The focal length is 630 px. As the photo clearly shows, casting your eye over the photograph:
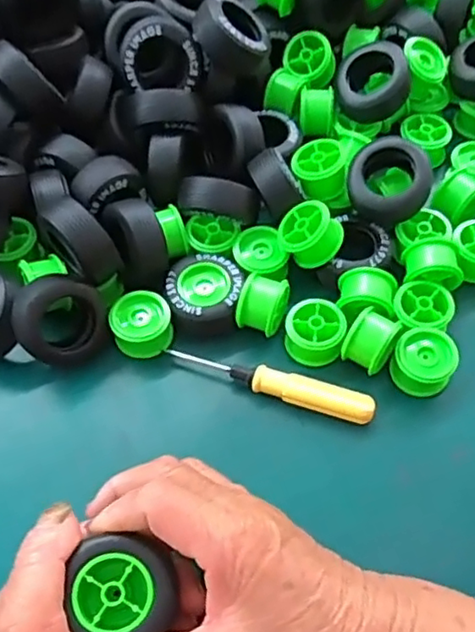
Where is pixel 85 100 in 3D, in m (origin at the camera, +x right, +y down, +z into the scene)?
(-0.092, -0.131, 0.409)

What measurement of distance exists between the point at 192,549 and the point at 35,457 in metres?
0.144

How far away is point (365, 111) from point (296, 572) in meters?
0.317

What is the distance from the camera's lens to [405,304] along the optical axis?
14.20 inches

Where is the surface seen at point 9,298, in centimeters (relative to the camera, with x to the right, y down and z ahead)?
(-12.3, -0.9, 35.0)

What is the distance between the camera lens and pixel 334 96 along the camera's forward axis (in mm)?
443

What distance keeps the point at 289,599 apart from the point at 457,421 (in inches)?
6.52

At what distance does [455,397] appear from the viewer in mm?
348

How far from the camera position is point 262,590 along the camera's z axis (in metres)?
0.220

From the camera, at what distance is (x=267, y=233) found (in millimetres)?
390

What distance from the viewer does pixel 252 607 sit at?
219 mm

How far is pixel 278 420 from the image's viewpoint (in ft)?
1.139

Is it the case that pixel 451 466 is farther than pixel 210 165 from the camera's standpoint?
No

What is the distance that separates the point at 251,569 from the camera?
0.222m

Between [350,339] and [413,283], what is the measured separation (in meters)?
0.054

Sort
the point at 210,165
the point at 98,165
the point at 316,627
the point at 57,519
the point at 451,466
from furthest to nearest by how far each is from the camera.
the point at 210,165, the point at 98,165, the point at 451,466, the point at 57,519, the point at 316,627

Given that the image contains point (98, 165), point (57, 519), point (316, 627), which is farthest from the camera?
point (98, 165)

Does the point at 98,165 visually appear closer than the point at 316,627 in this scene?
No

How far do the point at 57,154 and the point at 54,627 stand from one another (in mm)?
278

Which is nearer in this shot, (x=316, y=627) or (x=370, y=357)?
(x=316, y=627)

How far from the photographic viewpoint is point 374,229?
39.2 cm

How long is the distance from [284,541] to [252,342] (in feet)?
0.512

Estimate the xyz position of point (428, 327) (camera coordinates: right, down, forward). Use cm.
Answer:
(10.7, 0.7, 34.9)
